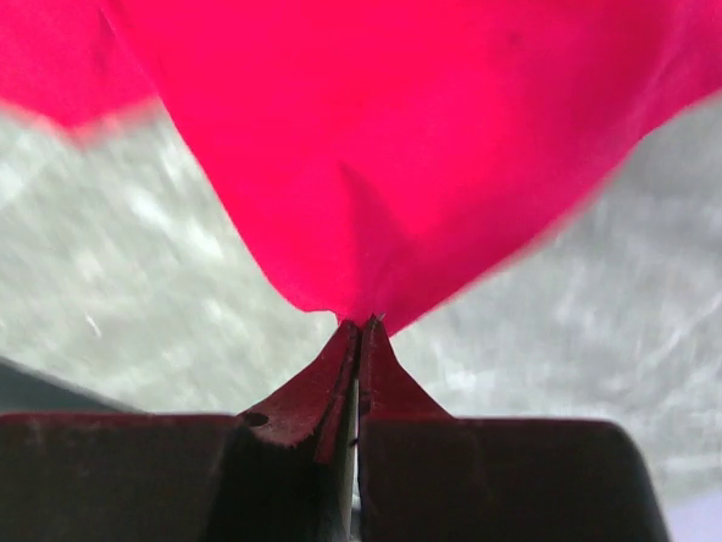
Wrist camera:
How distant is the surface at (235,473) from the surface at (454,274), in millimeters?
200 millimeters
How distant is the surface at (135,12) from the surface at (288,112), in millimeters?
60 millimeters
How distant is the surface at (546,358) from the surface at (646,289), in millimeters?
65 millimeters
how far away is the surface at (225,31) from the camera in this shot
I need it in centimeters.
16.7 centimeters
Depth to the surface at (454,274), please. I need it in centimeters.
22.7 centimeters
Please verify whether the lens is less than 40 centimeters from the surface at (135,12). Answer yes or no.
Yes
